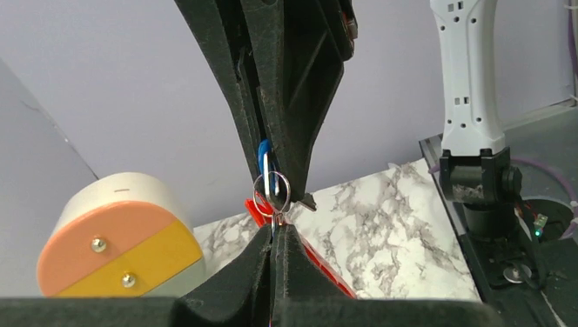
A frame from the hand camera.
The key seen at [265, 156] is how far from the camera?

That's 153 millimeters.

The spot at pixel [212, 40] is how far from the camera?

That's 153 millimeters.

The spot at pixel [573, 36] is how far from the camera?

That's 638 millimeters.

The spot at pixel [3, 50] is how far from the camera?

That's 790 millimeters.

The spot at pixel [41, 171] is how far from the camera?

That's 798 millimeters.

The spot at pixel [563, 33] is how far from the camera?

That's 664 millimeters.

